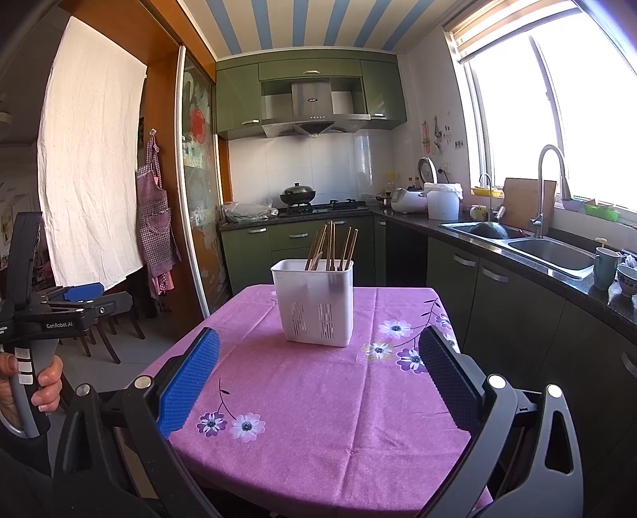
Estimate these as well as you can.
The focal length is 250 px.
[request] Of pixel (478, 108) and the holder near (315, 303), which one is farther from the camera?
[reply] I'd go with pixel (478, 108).
[request] distance from camera to pixel (444, 156)?
[reply] Maybe 162.3 cm.
[request] Please compare pixel (433, 236) and pixel (211, 227) and say which is nearer to the camera.
[reply] The nearer one is pixel (433, 236).
[request] Is pixel (342, 335) more distant from the camera than 93 cm?
[reply] no
[request] Tell me the distance from the viewpoint to pixel (209, 205).
[reply] About 176.1 cm from the camera.
